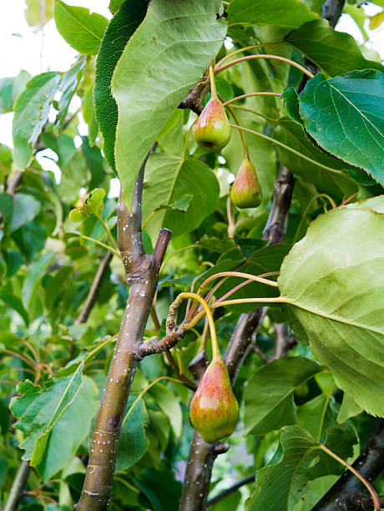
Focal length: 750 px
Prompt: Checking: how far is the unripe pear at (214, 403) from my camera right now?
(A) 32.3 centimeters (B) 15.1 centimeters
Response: A

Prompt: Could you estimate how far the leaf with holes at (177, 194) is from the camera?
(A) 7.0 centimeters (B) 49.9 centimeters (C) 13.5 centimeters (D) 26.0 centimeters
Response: B

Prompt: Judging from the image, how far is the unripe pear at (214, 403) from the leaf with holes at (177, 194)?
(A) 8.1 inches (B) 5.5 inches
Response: A

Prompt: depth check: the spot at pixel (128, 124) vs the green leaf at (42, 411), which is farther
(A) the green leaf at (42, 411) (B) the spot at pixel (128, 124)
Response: A

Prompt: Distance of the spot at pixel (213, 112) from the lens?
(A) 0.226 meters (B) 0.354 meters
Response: B

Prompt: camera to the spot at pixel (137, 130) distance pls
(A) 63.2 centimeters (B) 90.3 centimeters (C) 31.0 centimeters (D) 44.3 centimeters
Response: C

